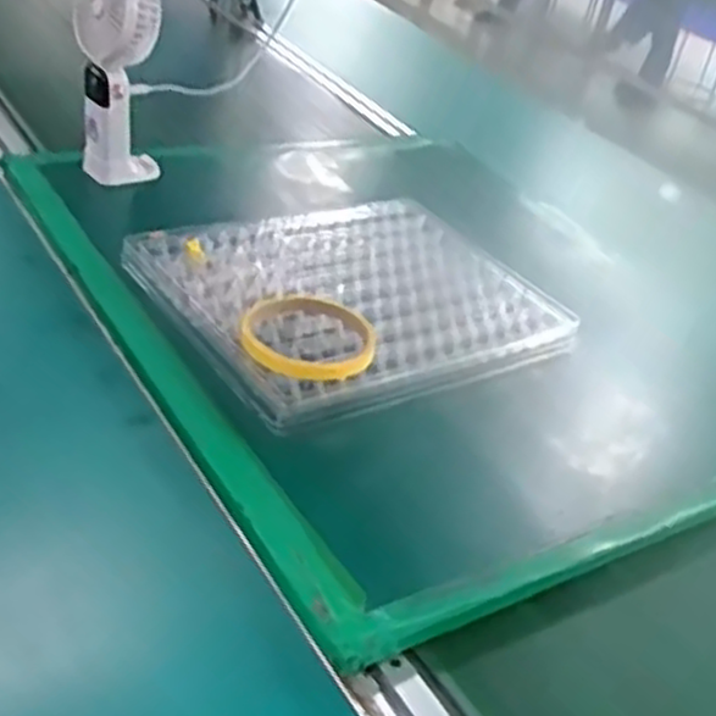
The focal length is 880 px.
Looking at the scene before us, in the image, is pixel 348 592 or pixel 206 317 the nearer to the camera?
pixel 348 592

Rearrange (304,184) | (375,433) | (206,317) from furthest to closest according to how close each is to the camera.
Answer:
(304,184) → (206,317) → (375,433)

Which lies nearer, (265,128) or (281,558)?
(281,558)

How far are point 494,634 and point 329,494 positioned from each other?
128 millimetres

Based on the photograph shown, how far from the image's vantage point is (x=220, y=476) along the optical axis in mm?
526

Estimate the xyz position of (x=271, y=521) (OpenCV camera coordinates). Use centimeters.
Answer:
(-4.9, 9.3, 50.0)

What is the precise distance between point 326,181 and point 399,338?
0.437 meters

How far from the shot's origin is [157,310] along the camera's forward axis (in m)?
0.682

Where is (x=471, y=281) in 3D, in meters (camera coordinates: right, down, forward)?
(0.097, -0.064, 0.754)

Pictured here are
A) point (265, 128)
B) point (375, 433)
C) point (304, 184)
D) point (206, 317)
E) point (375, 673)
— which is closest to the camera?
point (375, 673)

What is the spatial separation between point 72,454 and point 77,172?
0.366m

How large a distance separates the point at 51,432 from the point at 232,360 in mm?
129

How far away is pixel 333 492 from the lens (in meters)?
0.530

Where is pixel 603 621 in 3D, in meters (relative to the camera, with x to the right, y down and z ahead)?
(0.171, 0.184, 0.595)

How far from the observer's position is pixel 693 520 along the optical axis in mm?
548

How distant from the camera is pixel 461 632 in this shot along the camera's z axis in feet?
1.529

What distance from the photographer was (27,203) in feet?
2.771

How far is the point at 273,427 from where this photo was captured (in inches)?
22.21

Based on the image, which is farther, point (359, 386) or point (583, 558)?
point (359, 386)

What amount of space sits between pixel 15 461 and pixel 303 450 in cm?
19.5

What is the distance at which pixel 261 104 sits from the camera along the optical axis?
1408 millimetres

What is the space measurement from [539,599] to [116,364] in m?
0.333

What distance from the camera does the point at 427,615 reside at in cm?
45.1
